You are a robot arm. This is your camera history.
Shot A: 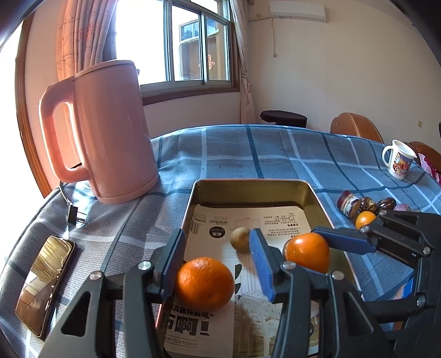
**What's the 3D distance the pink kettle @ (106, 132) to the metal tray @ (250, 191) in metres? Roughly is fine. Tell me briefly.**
The distance is about 0.23 m.

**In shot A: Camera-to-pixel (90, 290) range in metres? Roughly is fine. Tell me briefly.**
About 0.05 m from the camera.

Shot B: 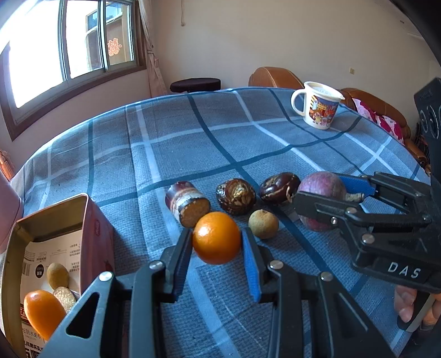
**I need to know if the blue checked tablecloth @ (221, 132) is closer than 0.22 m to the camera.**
No.

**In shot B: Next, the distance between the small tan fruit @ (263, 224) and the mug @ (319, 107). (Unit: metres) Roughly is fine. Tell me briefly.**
~0.32 m

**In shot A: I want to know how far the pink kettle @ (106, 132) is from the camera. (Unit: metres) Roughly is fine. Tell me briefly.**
It's about 0.21 m away.

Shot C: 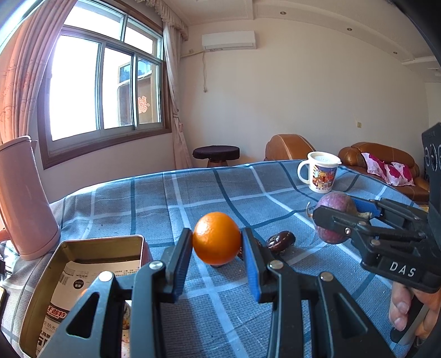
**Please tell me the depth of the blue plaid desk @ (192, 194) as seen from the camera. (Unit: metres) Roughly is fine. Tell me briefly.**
Roughly 0.37 m from the viewpoint.

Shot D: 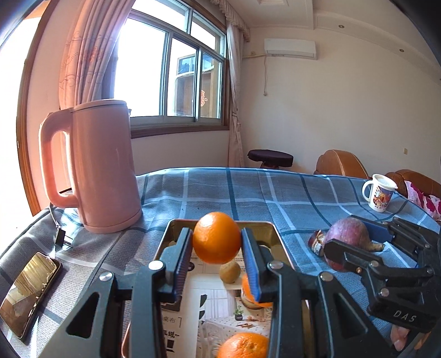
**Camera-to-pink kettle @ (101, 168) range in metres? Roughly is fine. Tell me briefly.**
Roughly 0.23 m from the viewpoint.

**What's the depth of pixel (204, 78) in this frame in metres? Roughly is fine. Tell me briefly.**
Somewhere near 1.84 m.

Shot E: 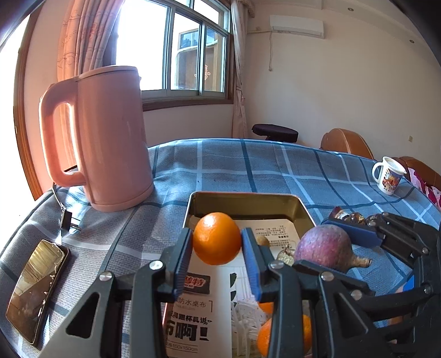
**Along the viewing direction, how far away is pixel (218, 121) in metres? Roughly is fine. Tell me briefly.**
Looks like 2.03 m.

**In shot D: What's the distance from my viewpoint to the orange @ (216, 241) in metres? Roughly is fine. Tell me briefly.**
Maybe 0.10 m.

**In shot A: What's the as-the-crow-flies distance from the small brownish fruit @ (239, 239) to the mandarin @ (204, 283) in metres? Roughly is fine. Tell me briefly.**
Around 0.08 m.

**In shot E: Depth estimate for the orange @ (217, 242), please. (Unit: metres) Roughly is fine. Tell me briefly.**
It's 0.10 m away.

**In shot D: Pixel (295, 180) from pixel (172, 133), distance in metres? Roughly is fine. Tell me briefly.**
About 1.21 m, straight-line.

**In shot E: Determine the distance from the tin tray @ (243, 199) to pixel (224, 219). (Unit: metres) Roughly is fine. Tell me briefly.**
Roughly 0.12 m in a straight line.

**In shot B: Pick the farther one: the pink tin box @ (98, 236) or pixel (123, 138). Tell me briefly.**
Pixel (123, 138) is more distant.

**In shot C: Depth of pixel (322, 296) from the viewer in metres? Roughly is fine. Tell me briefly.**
The camera is 0.05 m from pixel (322, 296).

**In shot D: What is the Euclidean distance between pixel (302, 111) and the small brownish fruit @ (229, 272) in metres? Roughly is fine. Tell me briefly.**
I get 2.54 m.

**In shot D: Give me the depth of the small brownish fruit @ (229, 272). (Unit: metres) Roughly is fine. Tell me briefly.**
The depth is 0.18 m.

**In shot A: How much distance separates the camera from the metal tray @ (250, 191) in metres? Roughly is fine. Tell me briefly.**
Looks like 0.22 m.

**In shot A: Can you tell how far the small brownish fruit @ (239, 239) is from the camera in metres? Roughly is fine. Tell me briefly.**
It's about 0.16 m away.

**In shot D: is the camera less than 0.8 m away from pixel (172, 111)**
No.

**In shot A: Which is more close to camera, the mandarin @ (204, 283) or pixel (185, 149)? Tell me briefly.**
The mandarin @ (204, 283), I think.

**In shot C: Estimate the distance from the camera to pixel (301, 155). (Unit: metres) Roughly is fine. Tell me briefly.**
About 1.24 m.

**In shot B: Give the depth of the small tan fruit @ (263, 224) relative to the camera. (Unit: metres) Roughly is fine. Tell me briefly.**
It's about 0.14 m away.

